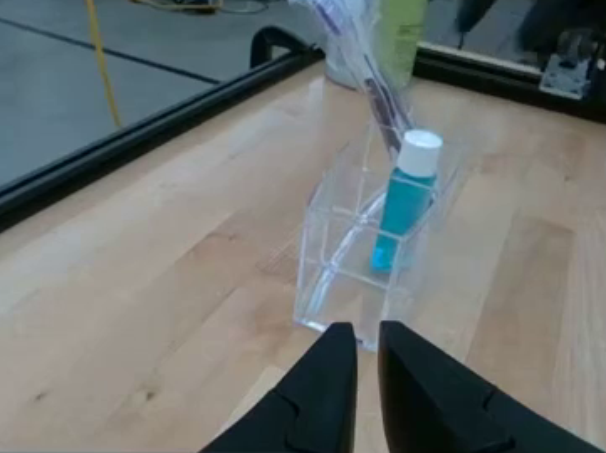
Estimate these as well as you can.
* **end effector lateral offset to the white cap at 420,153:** 50 millimeters right.
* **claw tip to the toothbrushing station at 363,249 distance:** 275 millimeters.
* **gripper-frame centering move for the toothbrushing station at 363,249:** 24 millimeters right and 79 millimeters down.
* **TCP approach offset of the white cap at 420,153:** 211 millimeters.
